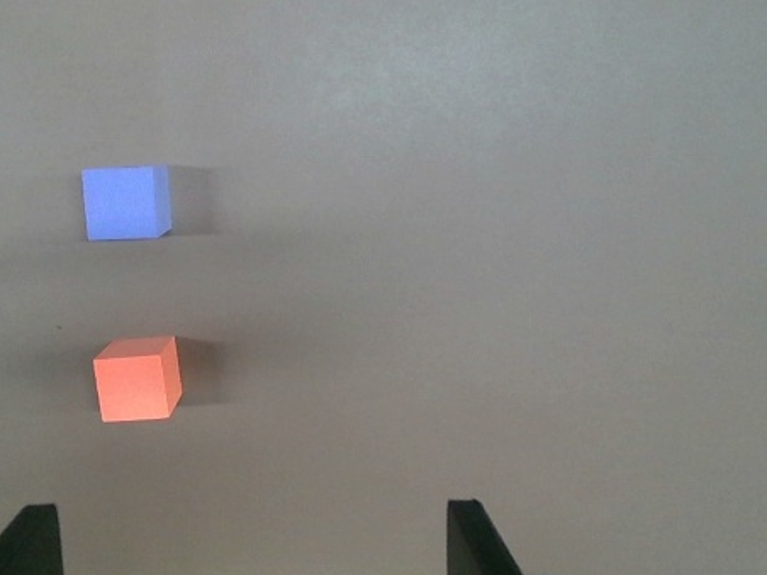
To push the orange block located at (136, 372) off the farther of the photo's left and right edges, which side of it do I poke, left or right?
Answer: left
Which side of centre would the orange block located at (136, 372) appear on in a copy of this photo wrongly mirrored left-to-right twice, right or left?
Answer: left
